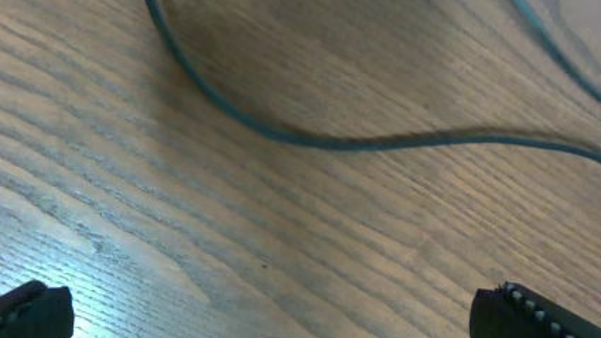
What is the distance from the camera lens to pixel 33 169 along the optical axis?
20.1 cm

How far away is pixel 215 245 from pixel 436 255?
12.2 centimetres

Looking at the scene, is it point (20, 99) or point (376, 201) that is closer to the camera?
point (20, 99)

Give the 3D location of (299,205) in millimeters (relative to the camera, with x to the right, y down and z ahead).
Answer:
(-1, 19, 237)

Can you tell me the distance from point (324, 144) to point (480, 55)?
4.17 inches

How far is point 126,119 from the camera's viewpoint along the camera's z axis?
21.1 centimetres

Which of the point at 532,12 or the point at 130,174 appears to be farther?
the point at 532,12

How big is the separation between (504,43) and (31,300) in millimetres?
266

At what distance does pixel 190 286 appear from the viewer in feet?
0.732

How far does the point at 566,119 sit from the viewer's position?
281 millimetres

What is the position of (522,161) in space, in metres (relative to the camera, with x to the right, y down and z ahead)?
(0.129, -0.004, 0.273)

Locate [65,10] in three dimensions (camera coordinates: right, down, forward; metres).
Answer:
(-0.108, -0.073, 0.202)

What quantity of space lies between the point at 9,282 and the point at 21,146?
6.1 cm

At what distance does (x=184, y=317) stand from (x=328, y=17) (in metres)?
0.167

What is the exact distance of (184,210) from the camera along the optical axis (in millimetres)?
221

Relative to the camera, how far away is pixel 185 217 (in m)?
0.221

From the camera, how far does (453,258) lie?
263 millimetres

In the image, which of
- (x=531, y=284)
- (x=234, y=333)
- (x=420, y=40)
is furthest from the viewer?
(x=531, y=284)

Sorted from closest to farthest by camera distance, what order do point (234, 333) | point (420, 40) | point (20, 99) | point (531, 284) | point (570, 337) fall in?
point (570, 337), point (20, 99), point (234, 333), point (420, 40), point (531, 284)

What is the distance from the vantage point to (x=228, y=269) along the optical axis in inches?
8.98

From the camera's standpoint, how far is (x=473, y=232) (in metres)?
0.266

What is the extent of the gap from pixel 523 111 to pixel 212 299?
0.204 meters

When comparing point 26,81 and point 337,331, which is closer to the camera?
point 26,81
